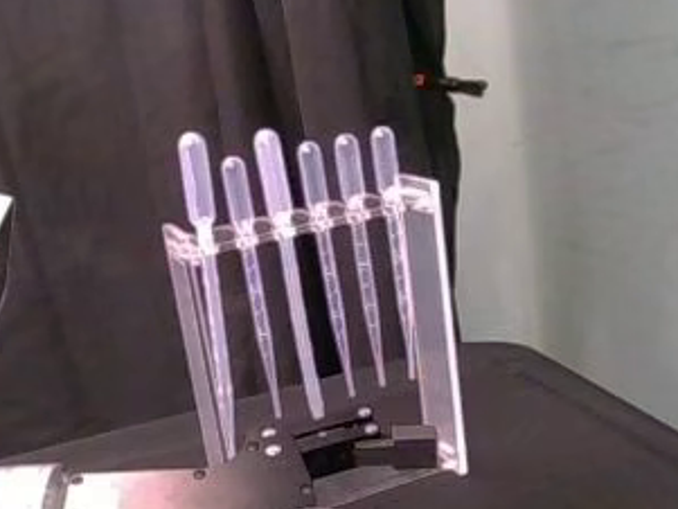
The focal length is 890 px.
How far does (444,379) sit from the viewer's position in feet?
1.915

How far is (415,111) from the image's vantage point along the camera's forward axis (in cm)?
97.9

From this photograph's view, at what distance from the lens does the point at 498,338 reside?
1.480 m

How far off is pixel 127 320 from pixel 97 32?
0.384 meters

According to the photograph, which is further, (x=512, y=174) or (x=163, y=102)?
(x=512, y=174)

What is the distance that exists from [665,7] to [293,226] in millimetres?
607

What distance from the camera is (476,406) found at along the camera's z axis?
674 mm

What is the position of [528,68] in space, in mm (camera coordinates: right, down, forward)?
(250, -248, 1220)

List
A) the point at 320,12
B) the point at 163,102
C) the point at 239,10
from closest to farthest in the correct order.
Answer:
the point at 320,12
the point at 239,10
the point at 163,102

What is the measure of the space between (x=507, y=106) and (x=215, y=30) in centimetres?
47.9

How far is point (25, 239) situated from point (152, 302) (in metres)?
0.188

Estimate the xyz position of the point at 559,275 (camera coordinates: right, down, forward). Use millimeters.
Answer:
(304, 31, 1263)

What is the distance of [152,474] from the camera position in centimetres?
34.5

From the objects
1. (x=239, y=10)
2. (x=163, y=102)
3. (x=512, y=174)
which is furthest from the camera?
(x=512, y=174)

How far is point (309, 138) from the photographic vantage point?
91.3 cm

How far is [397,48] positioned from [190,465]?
506mm

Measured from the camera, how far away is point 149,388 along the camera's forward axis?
4.027 feet

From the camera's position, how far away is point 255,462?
1.146 feet

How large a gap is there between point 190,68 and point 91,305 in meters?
0.355

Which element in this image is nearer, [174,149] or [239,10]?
[239,10]

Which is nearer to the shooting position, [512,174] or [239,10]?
[239,10]

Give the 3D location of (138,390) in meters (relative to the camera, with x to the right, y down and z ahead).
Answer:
(-0.283, 0.192, 1.226)

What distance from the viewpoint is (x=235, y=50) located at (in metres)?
0.996
